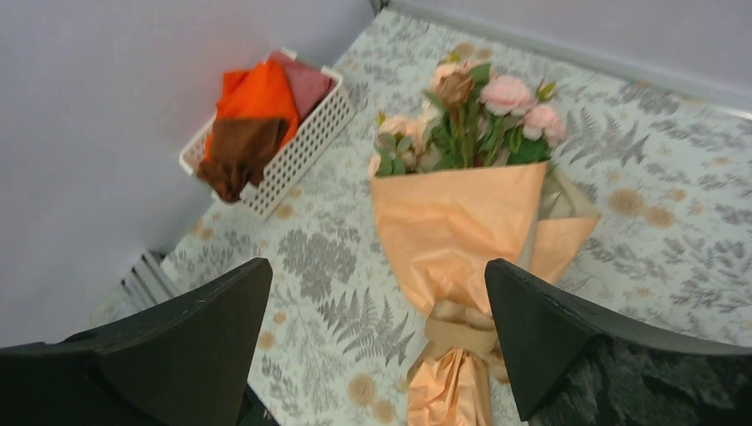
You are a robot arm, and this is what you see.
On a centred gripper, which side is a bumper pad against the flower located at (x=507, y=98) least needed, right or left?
Left.
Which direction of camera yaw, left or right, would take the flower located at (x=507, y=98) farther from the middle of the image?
Left.
